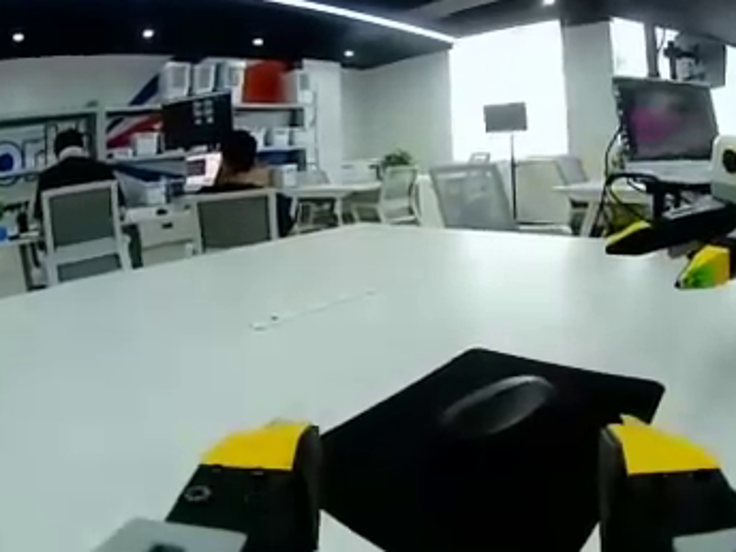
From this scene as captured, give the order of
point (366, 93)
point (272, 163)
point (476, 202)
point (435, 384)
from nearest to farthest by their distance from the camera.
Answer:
point (435, 384), point (476, 202), point (272, 163), point (366, 93)

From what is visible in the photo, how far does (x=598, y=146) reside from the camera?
4.441m

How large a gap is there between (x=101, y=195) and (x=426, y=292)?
2033mm

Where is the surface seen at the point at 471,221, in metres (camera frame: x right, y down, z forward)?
(0.472, -0.247, 2.013)

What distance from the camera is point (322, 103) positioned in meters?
5.921

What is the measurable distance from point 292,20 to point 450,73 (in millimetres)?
2243

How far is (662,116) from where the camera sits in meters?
0.884

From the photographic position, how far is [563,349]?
1.421 ft

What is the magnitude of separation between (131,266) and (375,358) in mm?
2514

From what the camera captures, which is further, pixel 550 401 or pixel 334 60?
pixel 334 60

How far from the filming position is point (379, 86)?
6.125 meters

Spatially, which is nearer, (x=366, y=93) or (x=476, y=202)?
(x=476, y=202)

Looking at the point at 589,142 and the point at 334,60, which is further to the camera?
the point at 334,60

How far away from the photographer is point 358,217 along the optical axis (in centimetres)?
421.3

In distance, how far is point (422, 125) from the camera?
19.126 ft

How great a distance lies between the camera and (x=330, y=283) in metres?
0.793

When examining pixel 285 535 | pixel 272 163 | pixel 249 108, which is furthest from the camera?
pixel 272 163

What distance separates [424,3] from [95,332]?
204.47 inches

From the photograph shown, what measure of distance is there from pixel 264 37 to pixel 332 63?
1.192 metres

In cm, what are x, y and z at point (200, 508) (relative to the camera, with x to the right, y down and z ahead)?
(-3.5, 4.6, 7.6)

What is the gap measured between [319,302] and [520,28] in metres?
5.488

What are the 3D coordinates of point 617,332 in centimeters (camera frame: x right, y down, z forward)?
(27.2, 7.1, 44.6)

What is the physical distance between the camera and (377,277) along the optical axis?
0.808m
